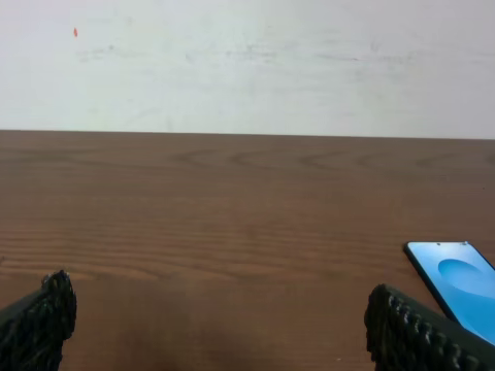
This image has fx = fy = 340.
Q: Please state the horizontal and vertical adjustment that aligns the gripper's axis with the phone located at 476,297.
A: 23.2 cm to the right; 15.0 cm down
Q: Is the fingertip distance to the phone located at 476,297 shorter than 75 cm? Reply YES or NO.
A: YES
